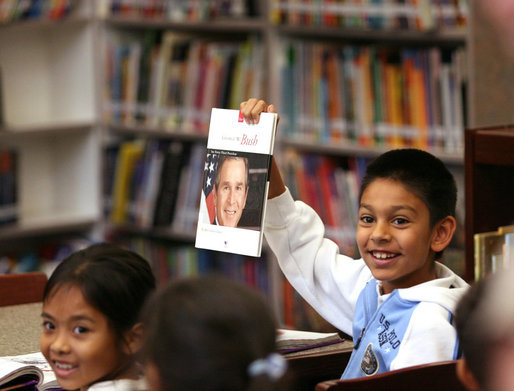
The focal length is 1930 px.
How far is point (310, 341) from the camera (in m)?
3.05
